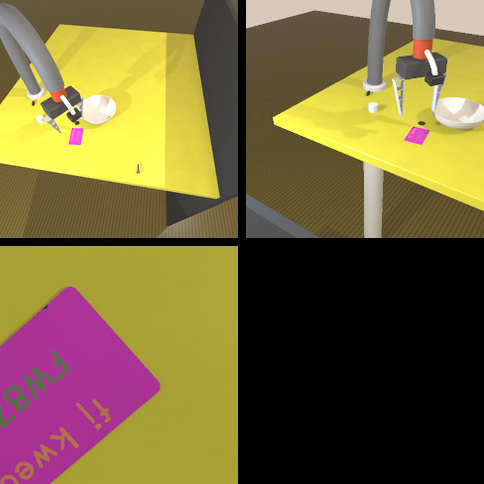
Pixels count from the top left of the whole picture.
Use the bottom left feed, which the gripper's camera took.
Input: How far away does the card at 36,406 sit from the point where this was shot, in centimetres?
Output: 19.3 centimetres.
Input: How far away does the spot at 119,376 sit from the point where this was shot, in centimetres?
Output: 19.6 centimetres.
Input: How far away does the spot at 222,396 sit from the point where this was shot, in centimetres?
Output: 20.5 centimetres.
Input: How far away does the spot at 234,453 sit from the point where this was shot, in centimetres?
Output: 21.0 centimetres.
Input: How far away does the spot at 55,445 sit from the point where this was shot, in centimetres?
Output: 19.7 centimetres.
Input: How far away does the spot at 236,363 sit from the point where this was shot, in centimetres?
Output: 20.4 centimetres.
